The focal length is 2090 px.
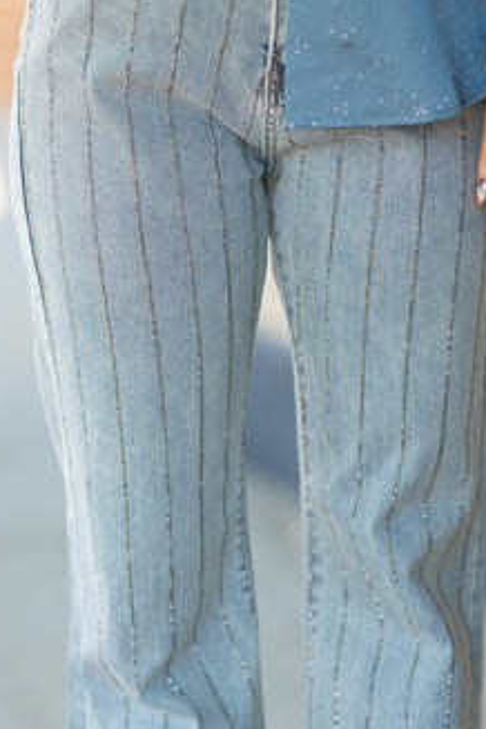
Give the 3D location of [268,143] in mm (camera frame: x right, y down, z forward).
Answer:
(24, -204, 1953)

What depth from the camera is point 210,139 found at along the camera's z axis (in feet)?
6.39

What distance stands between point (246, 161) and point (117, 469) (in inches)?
12.5

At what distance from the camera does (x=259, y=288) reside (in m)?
2.07

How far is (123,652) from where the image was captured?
2.04 meters

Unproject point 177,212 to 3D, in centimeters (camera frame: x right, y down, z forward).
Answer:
(-6, -14, 195)

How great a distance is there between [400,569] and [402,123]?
0.43m

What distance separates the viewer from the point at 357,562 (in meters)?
2.04

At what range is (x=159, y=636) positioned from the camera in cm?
204

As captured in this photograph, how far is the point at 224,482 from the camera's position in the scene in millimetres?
2077

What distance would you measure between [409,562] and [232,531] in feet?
0.67

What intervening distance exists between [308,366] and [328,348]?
1.6 inches

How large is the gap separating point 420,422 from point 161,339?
0.84 feet

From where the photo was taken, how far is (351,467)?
6.60ft

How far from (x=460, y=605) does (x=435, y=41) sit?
57cm

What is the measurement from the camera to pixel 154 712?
6.73 ft

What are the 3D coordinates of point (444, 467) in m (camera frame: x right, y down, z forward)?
(0.19, 0.10, 2.01)

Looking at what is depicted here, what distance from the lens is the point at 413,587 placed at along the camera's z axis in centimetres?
202
